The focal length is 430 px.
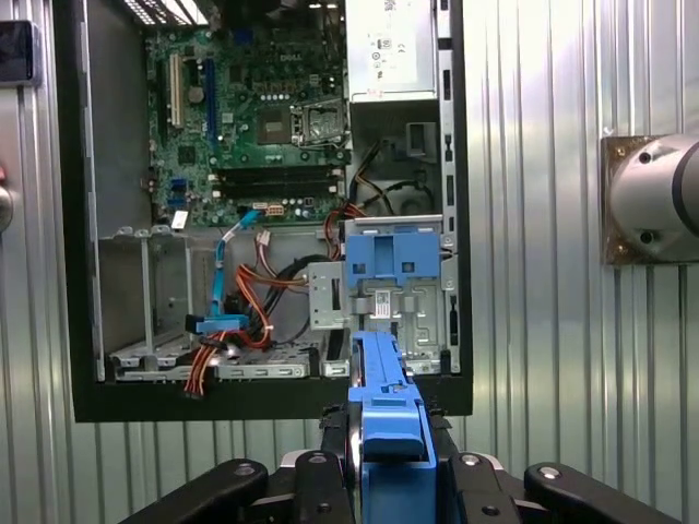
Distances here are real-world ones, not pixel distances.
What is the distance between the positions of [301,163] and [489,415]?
393 millimetres

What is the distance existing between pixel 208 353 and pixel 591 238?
0.47m

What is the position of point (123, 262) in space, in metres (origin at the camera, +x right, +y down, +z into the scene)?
(-0.241, -0.005, 0.458)

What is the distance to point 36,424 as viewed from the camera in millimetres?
563

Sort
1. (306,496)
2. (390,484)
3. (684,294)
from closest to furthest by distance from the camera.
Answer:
(306,496), (390,484), (684,294)

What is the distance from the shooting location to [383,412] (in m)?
0.13

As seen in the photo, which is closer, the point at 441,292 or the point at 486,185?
the point at 441,292

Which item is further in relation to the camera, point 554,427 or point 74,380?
point 554,427

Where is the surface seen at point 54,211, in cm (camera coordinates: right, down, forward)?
(-38.5, -7.3, 55.7)

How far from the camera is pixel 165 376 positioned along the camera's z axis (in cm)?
38.5

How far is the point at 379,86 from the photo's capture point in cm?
38.4

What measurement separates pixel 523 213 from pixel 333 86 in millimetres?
281

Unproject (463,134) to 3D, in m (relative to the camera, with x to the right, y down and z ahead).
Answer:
(0.099, -0.115, 0.375)

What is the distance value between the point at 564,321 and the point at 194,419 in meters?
0.44

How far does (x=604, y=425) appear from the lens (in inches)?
21.27

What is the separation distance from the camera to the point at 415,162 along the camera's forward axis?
0.53 metres

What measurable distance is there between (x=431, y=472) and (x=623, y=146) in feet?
1.81

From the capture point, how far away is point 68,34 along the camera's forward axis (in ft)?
1.24

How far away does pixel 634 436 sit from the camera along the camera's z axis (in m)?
0.54

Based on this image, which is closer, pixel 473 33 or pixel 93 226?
pixel 93 226

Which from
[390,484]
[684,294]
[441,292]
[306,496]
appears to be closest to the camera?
[306,496]

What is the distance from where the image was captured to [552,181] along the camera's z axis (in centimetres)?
53.7

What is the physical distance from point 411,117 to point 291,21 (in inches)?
6.94
